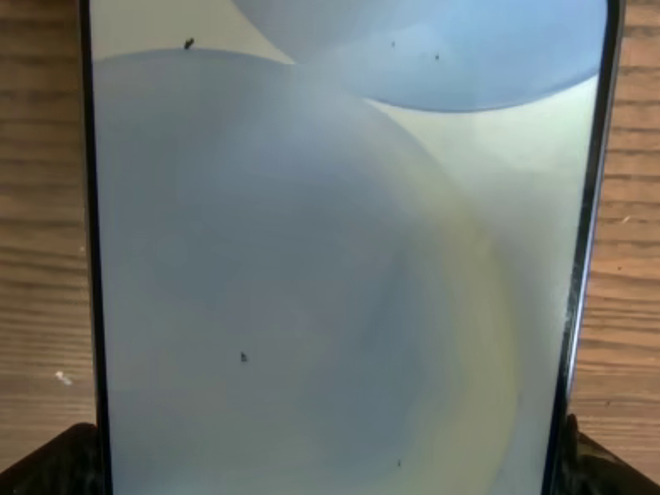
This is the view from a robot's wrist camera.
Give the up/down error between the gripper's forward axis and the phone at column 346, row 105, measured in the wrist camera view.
Jog 5.9 cm up.
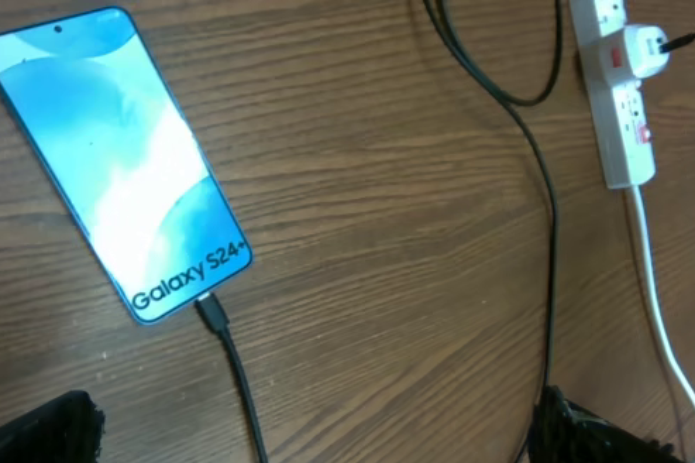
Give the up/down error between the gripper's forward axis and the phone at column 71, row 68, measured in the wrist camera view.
Jog 5.6 cm up.
